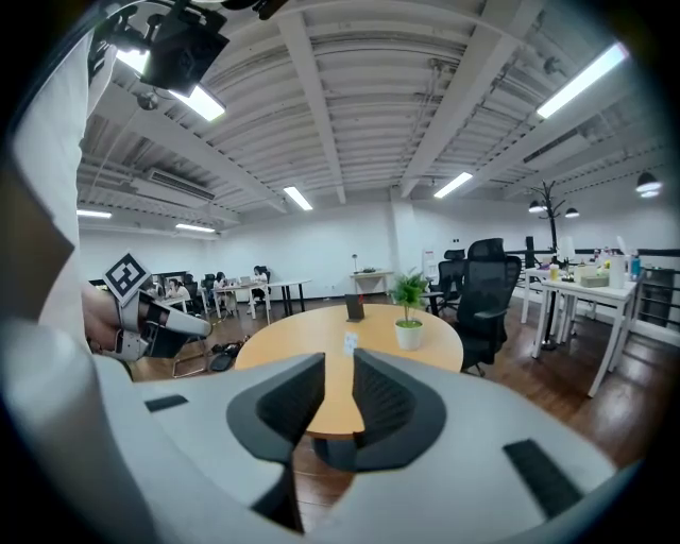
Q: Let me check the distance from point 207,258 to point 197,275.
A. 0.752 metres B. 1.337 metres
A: A
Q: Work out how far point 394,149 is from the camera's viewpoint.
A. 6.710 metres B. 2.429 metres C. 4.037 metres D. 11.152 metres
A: B
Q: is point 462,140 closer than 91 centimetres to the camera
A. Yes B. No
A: B
